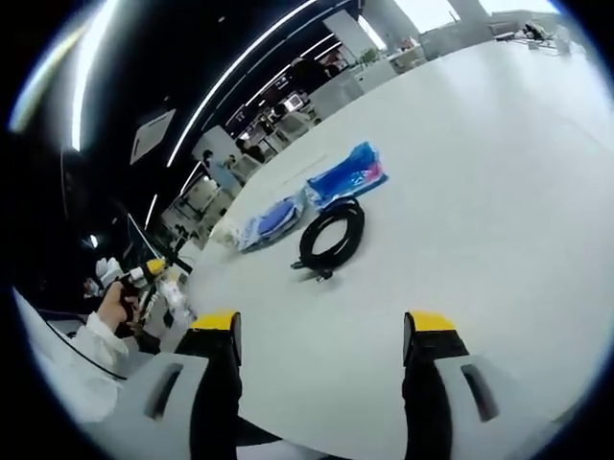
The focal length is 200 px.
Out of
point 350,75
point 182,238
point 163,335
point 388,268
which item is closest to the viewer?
point 388,268

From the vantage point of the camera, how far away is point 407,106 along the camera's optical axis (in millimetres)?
411

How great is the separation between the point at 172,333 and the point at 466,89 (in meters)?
1.06

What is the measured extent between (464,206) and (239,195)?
1171 millimetres

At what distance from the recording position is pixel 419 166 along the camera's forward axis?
0.24 metres

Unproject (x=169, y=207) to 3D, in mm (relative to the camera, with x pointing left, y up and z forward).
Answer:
(4168, 421, 4539)

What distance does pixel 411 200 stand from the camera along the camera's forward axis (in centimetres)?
21.4

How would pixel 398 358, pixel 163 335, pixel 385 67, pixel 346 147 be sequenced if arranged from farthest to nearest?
pixel 385 67 > pixel 163 335 > pixel 346 147 > pixel 398 358

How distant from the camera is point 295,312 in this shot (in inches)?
8.47

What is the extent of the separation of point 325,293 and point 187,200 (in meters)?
5.86

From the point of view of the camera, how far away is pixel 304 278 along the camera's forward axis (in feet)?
0.82

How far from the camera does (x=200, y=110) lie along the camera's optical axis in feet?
11.74

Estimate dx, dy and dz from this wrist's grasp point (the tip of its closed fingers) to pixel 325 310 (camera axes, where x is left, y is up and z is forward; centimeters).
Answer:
(0.4, -3.3, 6.4)

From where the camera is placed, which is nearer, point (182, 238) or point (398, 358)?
point (398, 358)

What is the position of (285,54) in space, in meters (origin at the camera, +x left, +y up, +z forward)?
(0.930, 4.766, 4.192)

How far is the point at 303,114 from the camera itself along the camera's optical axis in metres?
2.65

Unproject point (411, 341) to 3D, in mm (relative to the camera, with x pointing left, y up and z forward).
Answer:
(-46, -59, 80)

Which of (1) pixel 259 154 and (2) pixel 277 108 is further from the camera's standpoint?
(1) pixel 259 154

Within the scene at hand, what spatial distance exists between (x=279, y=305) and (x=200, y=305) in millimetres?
349

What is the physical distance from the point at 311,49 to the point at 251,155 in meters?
4.05

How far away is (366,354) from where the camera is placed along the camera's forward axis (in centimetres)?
13.2

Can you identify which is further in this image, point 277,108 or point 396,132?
point 277,108

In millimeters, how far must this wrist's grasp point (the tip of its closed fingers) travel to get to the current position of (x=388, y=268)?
74

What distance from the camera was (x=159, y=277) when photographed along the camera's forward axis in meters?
0.35

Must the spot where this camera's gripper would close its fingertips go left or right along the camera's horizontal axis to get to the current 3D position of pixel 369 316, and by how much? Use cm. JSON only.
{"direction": "right", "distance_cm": 3.3}

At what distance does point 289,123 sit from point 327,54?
3.58 m

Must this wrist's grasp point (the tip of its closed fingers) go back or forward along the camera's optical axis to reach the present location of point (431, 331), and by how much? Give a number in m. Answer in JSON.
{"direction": "back", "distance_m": 0.049}
